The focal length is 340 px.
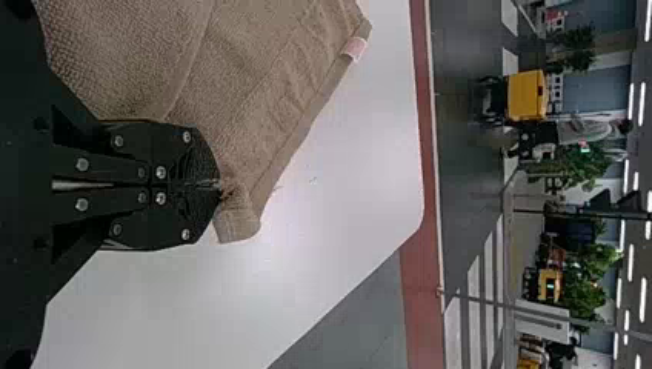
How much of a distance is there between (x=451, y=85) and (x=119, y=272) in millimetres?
3606

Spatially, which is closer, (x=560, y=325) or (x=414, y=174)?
(x=414, y=174)

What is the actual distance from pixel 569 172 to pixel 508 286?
304.2 centimetres

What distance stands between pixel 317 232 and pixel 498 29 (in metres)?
6.417

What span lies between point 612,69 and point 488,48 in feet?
34.843

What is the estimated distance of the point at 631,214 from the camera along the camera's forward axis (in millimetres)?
5012

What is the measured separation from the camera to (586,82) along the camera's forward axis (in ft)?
40.308

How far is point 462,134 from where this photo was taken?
3.749m

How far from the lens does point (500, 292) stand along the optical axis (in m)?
5.858

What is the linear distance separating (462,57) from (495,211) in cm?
293.0

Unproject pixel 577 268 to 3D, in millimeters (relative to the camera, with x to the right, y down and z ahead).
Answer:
(7972, 2760, 10699)

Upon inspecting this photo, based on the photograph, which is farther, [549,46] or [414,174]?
[549,46]

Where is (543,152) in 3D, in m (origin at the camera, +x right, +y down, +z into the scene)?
(4.929, -0.699, 7.685)

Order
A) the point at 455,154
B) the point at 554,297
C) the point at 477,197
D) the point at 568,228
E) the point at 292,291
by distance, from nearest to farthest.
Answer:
1. the point at 292,291
2. the point at 455,154
3. the point at 477,197
4. the point at 554,297
5. the point at 568,228

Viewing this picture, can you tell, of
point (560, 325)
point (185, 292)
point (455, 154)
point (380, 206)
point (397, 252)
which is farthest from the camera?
point (560, 325)

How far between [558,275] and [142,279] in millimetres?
9275

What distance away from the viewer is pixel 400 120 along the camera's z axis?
1.529 ft

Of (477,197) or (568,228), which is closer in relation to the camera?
(477,197)

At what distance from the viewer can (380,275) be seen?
85.42 inches

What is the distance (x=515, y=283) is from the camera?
717.7cm

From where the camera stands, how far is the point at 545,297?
752.7cm

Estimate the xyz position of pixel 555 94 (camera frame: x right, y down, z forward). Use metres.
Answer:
(8.680, -3.420, 12.773)

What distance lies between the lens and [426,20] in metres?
2.782
